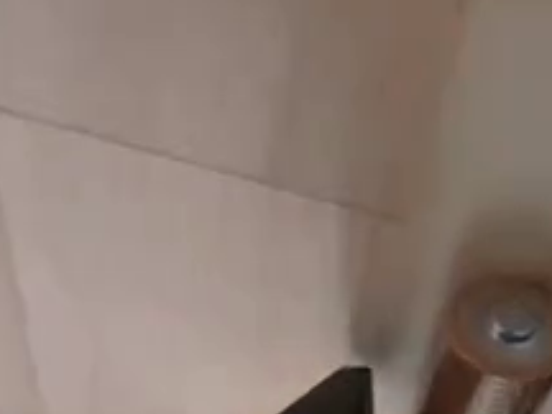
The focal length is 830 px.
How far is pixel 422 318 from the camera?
0.091 m

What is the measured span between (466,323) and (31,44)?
4.9 centimetres

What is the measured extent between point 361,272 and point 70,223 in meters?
0.032

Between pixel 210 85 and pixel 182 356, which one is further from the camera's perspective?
pixel 182 356

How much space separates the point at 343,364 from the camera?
0.101 m

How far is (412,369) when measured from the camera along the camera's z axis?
0.321 feet

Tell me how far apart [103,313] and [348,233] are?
0.121 ft

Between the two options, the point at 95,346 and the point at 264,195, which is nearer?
the point at 264,195

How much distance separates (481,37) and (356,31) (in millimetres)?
10

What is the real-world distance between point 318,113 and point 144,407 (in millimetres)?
62

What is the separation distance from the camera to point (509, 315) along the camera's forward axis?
83 mm

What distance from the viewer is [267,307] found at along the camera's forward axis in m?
0.097

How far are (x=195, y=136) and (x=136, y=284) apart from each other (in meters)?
0.026

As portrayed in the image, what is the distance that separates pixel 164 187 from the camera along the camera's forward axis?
0.088 meters

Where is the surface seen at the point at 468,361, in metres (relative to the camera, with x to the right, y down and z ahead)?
(0.020, 0.016, 0.083)

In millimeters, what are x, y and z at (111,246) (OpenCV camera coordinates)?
(-18, 5, 97)

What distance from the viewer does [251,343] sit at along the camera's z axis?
103mm

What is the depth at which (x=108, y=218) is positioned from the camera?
94 mm

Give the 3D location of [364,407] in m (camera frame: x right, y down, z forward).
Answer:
(0.010, 0.022, 0.090)

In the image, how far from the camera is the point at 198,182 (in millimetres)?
87
